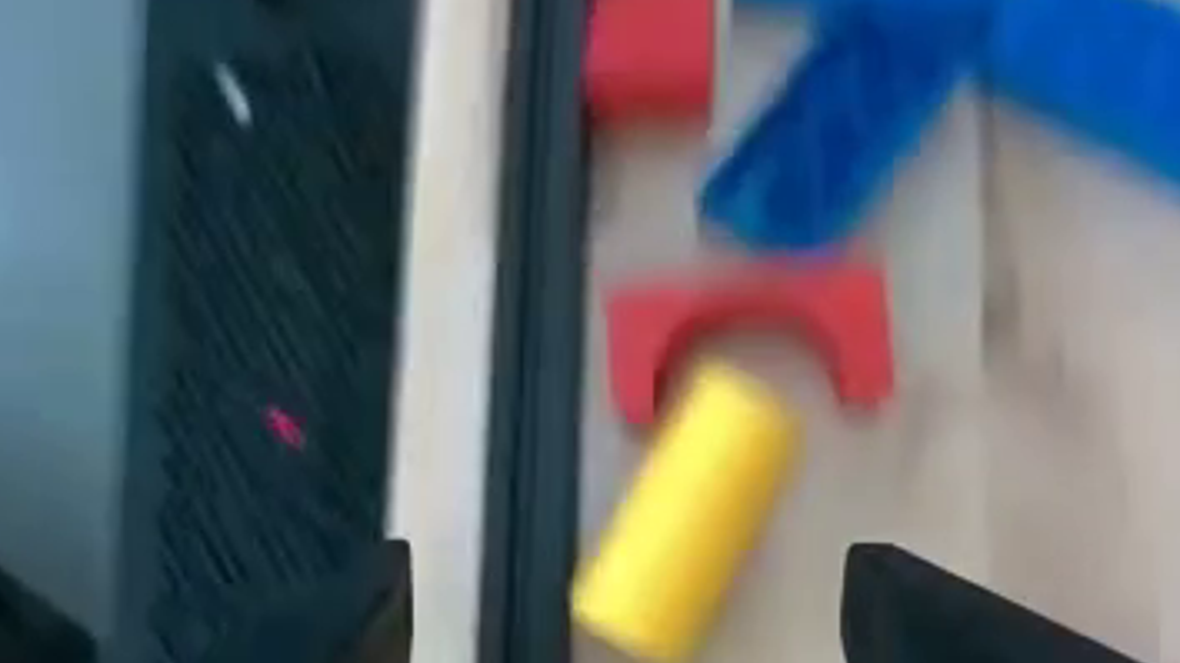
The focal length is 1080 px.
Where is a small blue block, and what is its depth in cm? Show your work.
Pixel: (1175, 84)
Edge pixels: (1103, 141), (1179, 4)
Span in the image = √((1179 − 1103)² + (141 − 4)²) = 157 px
Real span ≈ 3.5 cm
Depth = focal length × real span ÷ span in the image = 1080 × 3.5 ÷ 157 = 24.1 cm
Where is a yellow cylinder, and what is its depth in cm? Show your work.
Pixel: (701, 498)
Edge pixels: (621, 645), (761, 388)
Span in the image = √((761 − 621)² + (645 − 388)²) = 293 px
Real span ≈ 6.2 cm
Depth = focal length × real span ÷ span in the image = 1080 × 6.2 ÷ 293 = 22.9 cm
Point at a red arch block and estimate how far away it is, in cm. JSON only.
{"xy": [821, 298], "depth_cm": 23.2}
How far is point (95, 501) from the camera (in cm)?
118.6
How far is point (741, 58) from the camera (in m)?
0.273
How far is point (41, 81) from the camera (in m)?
1.286
